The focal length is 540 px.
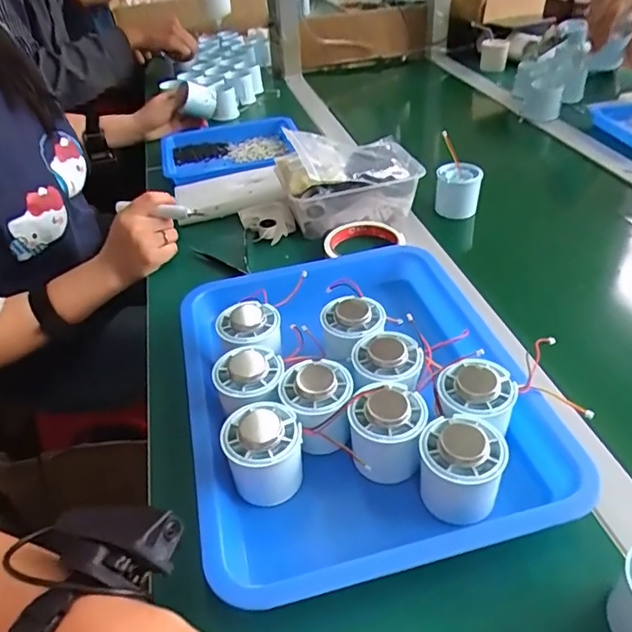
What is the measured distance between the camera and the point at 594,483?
34.8cm

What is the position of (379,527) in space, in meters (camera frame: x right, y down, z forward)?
(0.046, 0.153, 0.392)

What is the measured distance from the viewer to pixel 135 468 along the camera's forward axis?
84.2 centimetres

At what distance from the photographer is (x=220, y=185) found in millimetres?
756

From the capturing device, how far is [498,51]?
111.8 cm

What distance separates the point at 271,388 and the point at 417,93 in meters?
1.11

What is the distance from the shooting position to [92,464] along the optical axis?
2.747 ft

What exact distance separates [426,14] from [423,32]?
0.05 meters

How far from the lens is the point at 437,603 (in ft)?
1.12

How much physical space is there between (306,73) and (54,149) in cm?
67.0

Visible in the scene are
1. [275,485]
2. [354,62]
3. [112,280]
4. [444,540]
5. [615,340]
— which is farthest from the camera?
[615,340]

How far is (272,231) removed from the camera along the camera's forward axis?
0.66 metres

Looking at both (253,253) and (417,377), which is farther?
(253,253)

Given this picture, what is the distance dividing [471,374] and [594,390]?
1517mm

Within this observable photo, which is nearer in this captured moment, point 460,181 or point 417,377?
point 417,377

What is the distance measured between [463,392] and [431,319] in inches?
9.08

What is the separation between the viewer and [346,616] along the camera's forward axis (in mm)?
328

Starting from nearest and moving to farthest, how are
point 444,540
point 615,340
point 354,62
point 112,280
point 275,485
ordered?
point 444,540 < point 275,485 < point 112,280 < point 354,62 < point 615,340

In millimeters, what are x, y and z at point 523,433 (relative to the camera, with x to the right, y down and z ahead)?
(153, 87, 401)

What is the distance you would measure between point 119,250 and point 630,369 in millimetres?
1582

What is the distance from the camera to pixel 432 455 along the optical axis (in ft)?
1.16

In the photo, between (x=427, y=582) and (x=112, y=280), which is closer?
(x=427, y=582)

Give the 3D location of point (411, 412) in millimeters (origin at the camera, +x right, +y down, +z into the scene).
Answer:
(66, 67, 376)
